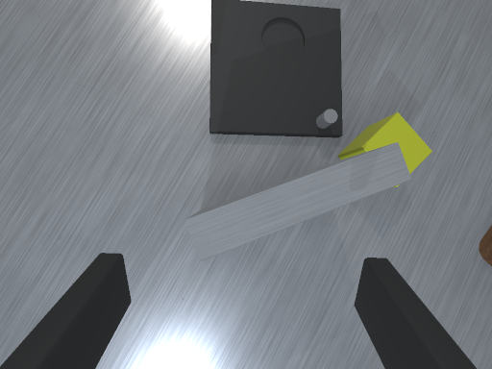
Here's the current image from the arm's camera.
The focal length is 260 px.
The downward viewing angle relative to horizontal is 83 deg.
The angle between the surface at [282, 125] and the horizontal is 0 deg.
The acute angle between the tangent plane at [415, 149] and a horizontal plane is 0 deg.
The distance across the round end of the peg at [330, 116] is 1.2 cm.
